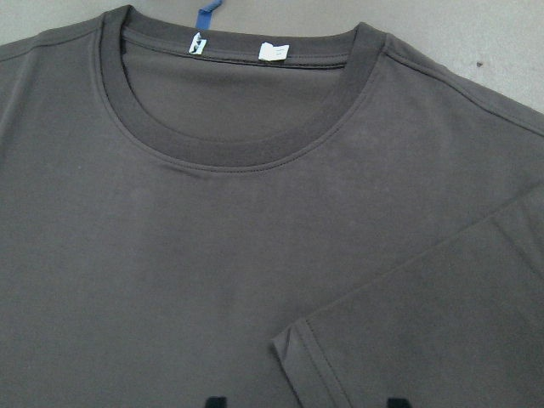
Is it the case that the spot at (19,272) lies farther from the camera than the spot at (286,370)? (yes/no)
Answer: Yes.
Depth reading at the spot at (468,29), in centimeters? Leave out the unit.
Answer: 25.4
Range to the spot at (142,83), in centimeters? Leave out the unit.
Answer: 27.3
